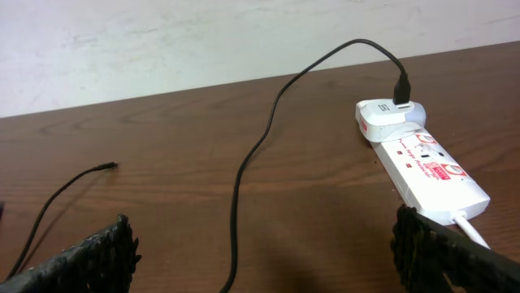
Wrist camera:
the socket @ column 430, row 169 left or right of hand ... right
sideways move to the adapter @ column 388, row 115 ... right 5.9 inches
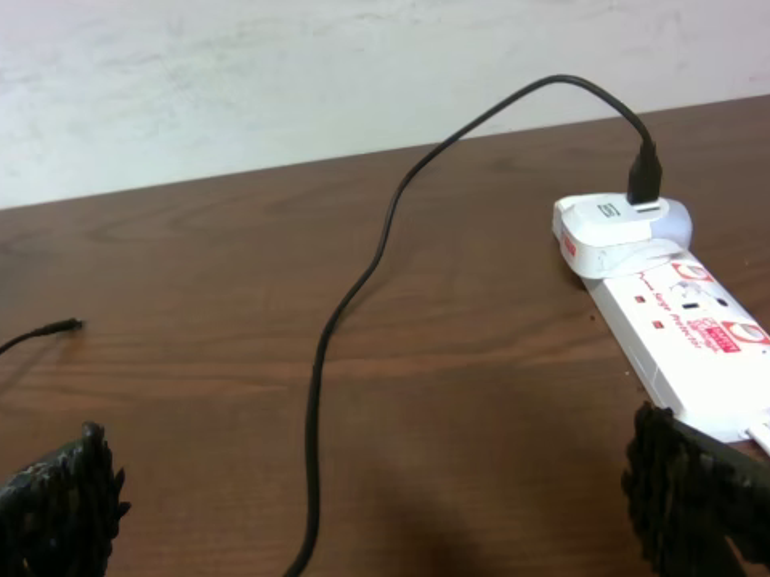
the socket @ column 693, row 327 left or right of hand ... right
